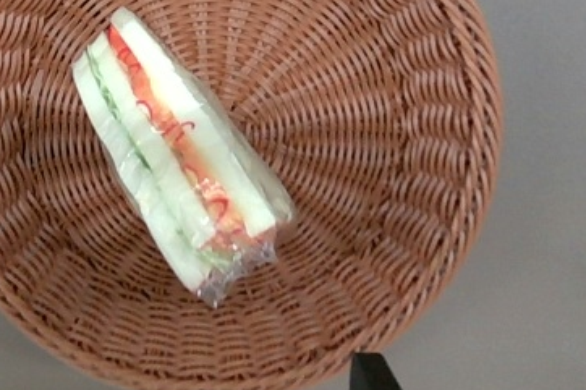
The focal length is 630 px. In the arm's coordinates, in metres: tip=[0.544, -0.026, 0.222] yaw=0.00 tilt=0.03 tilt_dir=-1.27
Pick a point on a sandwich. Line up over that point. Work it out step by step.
Sandwich: at (177, 152)
Spot straight below the gripper: (183, 244)
Gap right in the picture: about -0.003 m
Gap up in the picture: about 0.034 m
Picture right, in the arm's axes = (cos(yaw), sin(yaw)) = (cos(0.00), sin(0.00)) = (1.000, 0.000)
Picture up, in the arm's axes = (-sin(yaw), cos(yaw)) = (0.000, 1.000)
Move = gap right * picture right + gap up * picture up = -0.003 * (1.000, 0.000) + 0.034 * (0.000, 1.000) = (-0.003, 0.034) m
Goal = tip + move = (0.544, -0.026) + (-0.003, 0.034) = (0.541, 0.008) m
Length of the move = sqrt((-0.003)^2 + 0.034^2) = 0.034 m
Lined up before moving (within 0.02 m)? 0.034 >= 0.02, so no
